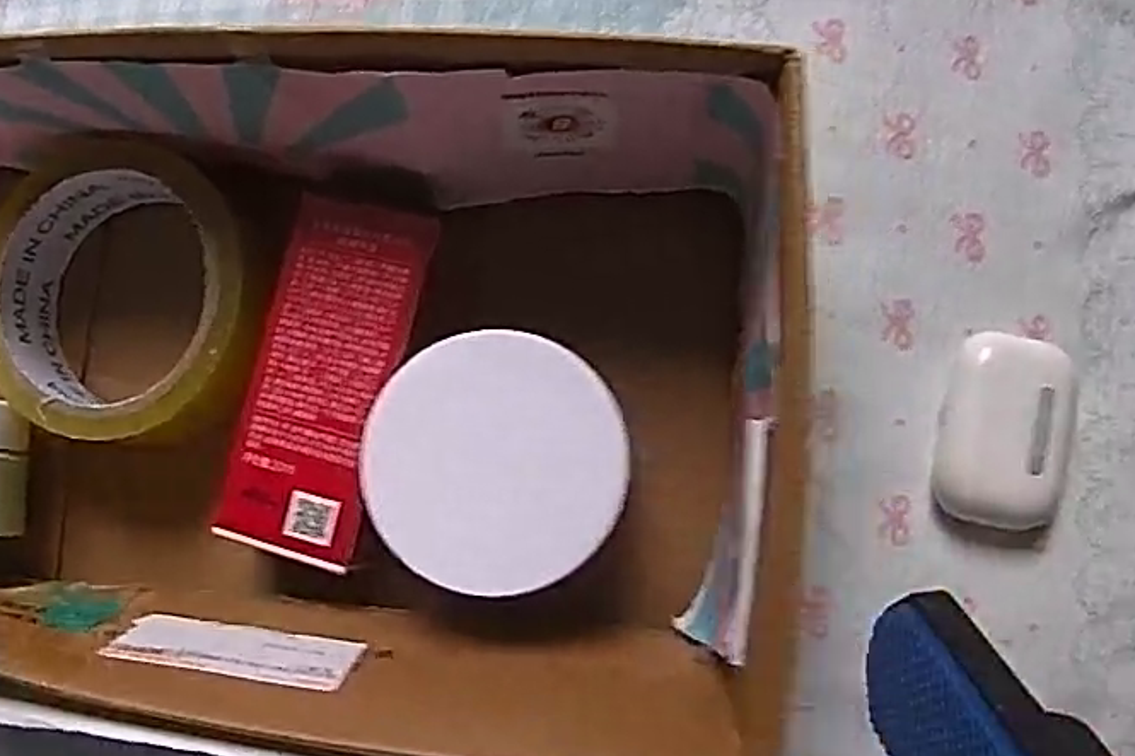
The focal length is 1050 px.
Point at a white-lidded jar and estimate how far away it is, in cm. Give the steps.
Position in the image: (492, 461)
Edges: (359, 465), (630, 465)
Apparent span = 630 - 359 = 271 px
Actual span ≈ 6.0 cm
Depth = focal length * actual span / apparent span = 1050 * 6.0 / 271 = 23.2 cm
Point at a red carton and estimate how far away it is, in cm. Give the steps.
Position in the image: (326, 395)
Edges: (278, 555), (372, 204)
Apparent span = sqrt((372 - 278)^2 + (555 - 204)^2) = 363 px
Actual span ≈ 9.4 cm
Depth = focal length * actual span / apparent span = 1050 * 9.4 / 363 = 27.2 cm
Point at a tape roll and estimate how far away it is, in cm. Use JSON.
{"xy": [113, 313], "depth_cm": 29.3}
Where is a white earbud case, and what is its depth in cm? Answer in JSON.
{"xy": [1004, 429], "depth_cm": 26.7}
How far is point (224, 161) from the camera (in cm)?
27.9
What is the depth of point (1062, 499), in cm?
26.6
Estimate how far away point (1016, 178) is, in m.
0.280
